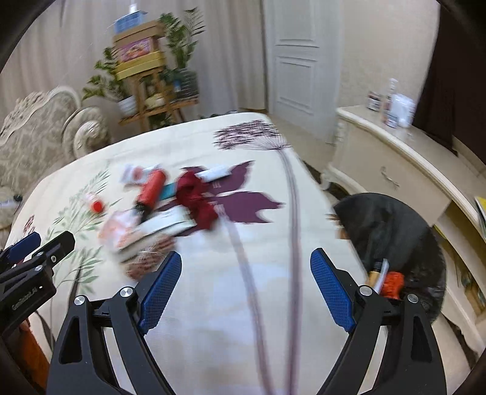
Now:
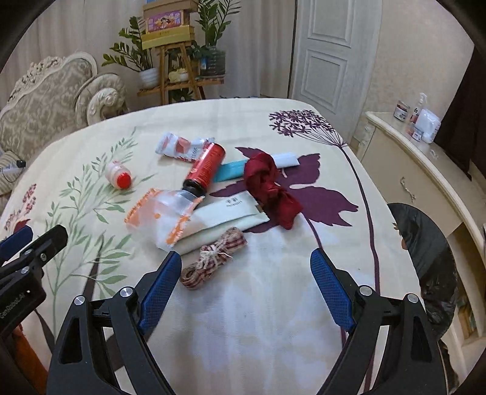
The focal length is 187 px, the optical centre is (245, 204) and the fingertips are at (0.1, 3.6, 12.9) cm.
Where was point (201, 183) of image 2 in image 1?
[147, 202]
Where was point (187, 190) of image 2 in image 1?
[136, 208]
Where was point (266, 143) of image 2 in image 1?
[208, 160]
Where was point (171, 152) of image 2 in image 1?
[130, 179]
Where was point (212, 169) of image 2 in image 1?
[156, 190]
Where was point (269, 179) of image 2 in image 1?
[194, 192]
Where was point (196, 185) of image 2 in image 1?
[143, 204]
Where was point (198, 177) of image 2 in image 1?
[145, 197]
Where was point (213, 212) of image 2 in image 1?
[152, 223]
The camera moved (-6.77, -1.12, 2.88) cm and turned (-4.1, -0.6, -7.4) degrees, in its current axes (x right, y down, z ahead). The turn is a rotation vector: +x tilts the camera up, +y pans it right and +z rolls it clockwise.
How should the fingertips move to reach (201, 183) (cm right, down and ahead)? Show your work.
Match in image 1: (147, 202)
Lens distortion: too large to triangulate
Estimated depth ≈ 15.5 cm
Right of the camera = (x − centre x) × depth ÷ focal length = (201 − 245) × 15.5 ÷ 187 = -3.6 cm
Down from the camera = (y − centre y) × depth ÷ focal length = (183 − 204) × 15.5 ÷ 187 = -1.7 cm
Offset = (right, down, depth) − fingertips = (-3.6, -1.7, 15.5) − (0.1, 3.6, 12.9) = (-3.7, -5.3, 2.6) cm
Would the fingertips close on that exact spot? no
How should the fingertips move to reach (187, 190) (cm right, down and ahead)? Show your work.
Match in image 1: (136, 208)
Lens distortion: too large to triangulate
Estimated depth ≈ 15.2 cm
Right of the camera ≈ -4.9 cm
Down from the camera ≈ -1.2 cm
Offset = (right, down, depth) − fingertips = (-4.9, -1.2, 15.2) − (0.1, 3.6, 12.9) = (-5.0, -4.8, 2.3) cm
Would the fingertips close on that exact spot? no
